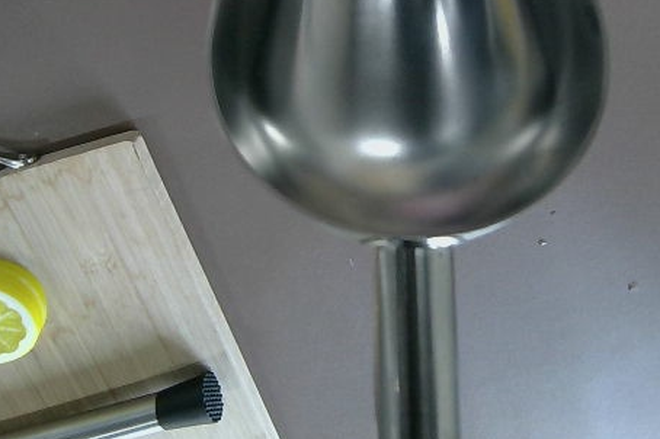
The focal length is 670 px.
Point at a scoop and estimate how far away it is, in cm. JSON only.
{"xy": [407, 37], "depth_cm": 11.7}
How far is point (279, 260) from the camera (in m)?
0.435
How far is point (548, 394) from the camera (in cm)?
49.5
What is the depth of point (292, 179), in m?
0.131
